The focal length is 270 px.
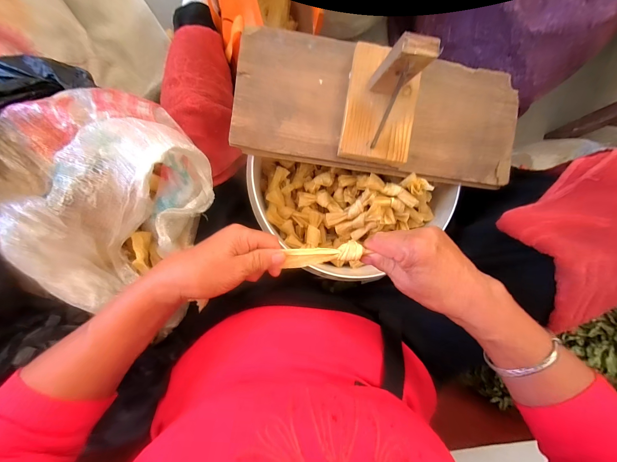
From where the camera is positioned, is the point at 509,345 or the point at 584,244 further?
the point at 584,244

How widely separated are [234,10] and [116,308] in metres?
0.47

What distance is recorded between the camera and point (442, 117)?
1.208 ft

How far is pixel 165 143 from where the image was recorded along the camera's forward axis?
283 millimetres

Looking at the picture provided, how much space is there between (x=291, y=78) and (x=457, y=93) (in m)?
0.23

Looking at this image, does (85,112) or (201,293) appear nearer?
(201,293)

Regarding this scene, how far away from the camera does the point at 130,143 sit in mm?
277

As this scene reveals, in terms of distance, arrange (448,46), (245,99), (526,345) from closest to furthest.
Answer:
(526,345), (245,99), (448,46)

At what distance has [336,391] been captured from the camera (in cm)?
22.9

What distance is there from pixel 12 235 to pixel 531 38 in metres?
0.78

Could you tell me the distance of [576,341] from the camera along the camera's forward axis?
20.27 inches

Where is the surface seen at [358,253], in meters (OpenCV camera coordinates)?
(0.053, 0.023, 0.286)

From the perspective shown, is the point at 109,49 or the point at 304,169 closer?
the point at 304,169

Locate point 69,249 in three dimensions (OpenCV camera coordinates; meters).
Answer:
(-0.239, 0.018, 0.272)

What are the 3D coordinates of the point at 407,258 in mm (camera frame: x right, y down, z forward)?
(92, 25, 251)

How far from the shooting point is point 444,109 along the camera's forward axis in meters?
0.37

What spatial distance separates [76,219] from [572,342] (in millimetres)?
807

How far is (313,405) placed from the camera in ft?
0.69

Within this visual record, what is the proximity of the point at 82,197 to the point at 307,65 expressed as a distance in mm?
300

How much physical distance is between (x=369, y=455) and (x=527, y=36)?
66.9 cm

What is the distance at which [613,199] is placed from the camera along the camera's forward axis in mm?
272

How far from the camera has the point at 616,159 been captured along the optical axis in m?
0.29

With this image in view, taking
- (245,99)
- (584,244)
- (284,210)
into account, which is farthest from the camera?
(284,210)
